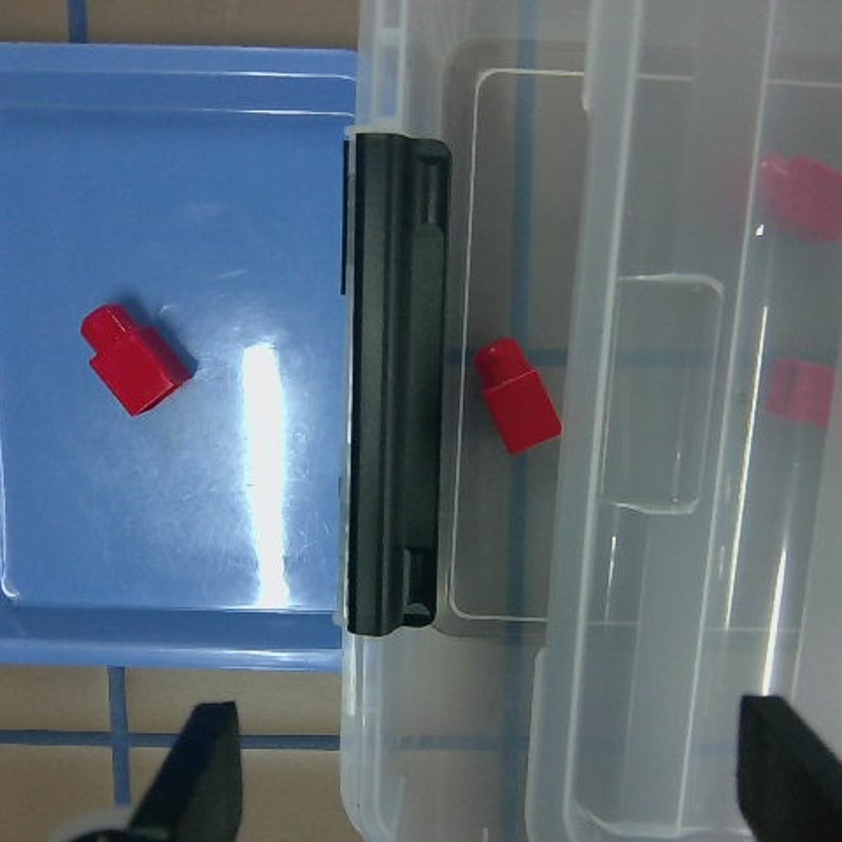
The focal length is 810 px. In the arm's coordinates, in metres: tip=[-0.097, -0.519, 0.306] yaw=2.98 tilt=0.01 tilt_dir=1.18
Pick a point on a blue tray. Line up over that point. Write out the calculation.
Blue tray: at (156, 179)
Where the gripper would land: (447, 459)
Offset right in the image ≈ -0.154 m
Offset up in the image ≈ 0.157 m
Image right, in the arm's axes = (cos(yaw), sin(yaw)) = (cos(2.98), sin(2.98)) = (-0.987, 0.161)
Image up, in the arm's axes = (-sin(yaw), cos(yaw)) = (-0.161, -0.987)
Move = offset right × image right + offset up × image up = -0.154 × (-0.987, 0.161) + 0.157 × (-0.161, -0.987) = (0.127, -0.180) m
New position = tip + move = (-0.097, -0.519) + (0.127, -0.180) = (0.030, -0.699) m
Length of the move = √(0.127² + (-0.180)²) = 0.220 m
Already lined up (within 0.02 m)? 0.220 ≥ 0.02, so no
